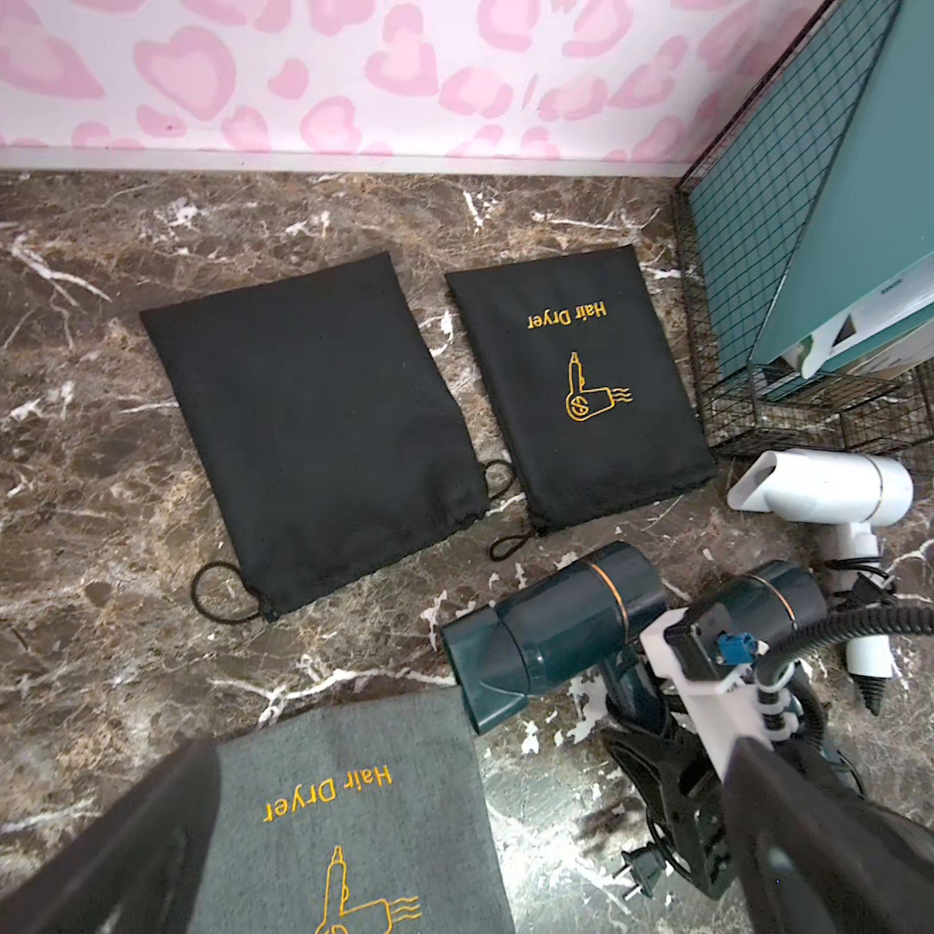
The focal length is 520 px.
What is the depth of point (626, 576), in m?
0.376
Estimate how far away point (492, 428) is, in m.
0.473
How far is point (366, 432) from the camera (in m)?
0.426
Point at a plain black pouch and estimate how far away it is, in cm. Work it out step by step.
Location: (315, 400)
Endpoints: (275, 282), (349, 581)
Span in the image = sqrt((349 - 275)^2 + (581 - 282)^2) = 308 px
True span ≈ 23.8 cm
Distance from the camera = focal length * true span / span in the image = 520 * 23.8 / 308 = 40.2 cm
